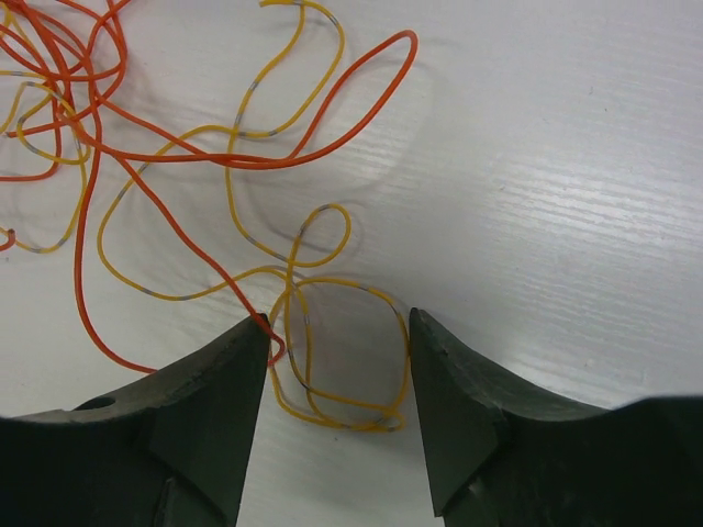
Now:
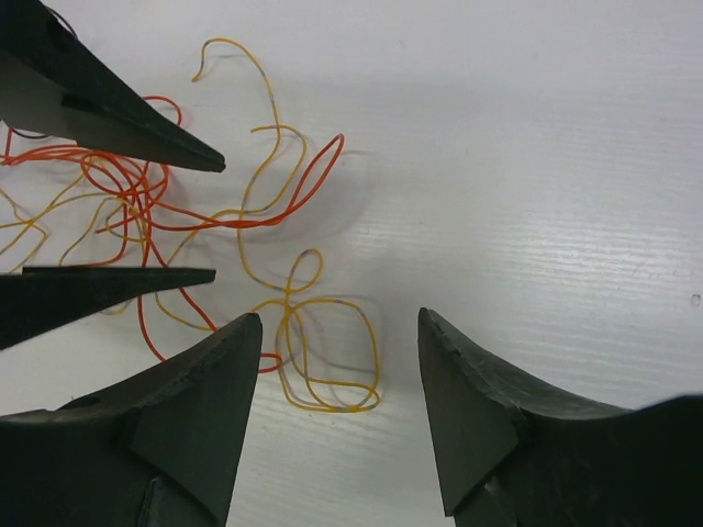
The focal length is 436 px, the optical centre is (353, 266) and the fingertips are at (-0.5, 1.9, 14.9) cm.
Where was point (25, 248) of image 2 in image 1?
out of view
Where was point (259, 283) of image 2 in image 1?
[252, 243]
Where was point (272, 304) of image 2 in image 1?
[268, 274]
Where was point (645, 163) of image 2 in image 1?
out of view
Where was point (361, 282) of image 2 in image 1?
[401, 262]
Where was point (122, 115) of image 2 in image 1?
out of view
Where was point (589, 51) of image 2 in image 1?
out of view
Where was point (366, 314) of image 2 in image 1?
[400, 311]
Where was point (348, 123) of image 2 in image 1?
[416, 14]
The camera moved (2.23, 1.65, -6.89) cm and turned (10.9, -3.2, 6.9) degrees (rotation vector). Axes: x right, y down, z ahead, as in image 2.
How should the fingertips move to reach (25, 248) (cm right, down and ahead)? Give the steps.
Same point in image 1: out of view, so can't triangulate
Estimated depth ≈ 27.2 cm
Right of the camera ≈ -20.8 cm
Down from the camera ≈ -1.1 cm
From the fingertips = (right, down, depth) − fingertips = (-20.8, -1.1, 27.2) − (-0.5, 1.9, 14.9) = (-20.3, -3.0, 12.3) cm
Is that point where the fingertips would close? no
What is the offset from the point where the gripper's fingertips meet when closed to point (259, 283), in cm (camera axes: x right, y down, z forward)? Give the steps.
Same point in image 1: (252, 243)
Lens distortion: small
Without the rotation = (252, 243) rotated by (-10.9, 3.2, -6.9) degrees = (279, 337)
Shift in y = 337 − 283 = 54 px
Pixels from centre = 337 − 266 = 71 px
Depth = (focal length × move down − pixels from centre × move ahead) ÷ shift = (436 × 1.65 − 71 × (-6.89)) ÷ 54 = (719.4 − (-489.19)) ÷ 54 = 1208.59 ÷ 54 = 22.4 cm
Right of the camera = (x − centre x) × depth ÷ focal length = (259 − 353) × 22.4 ÷ 436 = -4.8 cm
Down from the camera = (y − centre y) × depth ÷ focal length = (283 − 266) × 22.4 ÷ 436 = 0.9 cm
From the fingertips = (right, down, depth) − fingertips = (-4.8, 0.9, 22.4) − (-0.5, 1.9, 14.9) = (-4.3, -1.0, 7.5) cm
Is that point where the fingertips would close? no
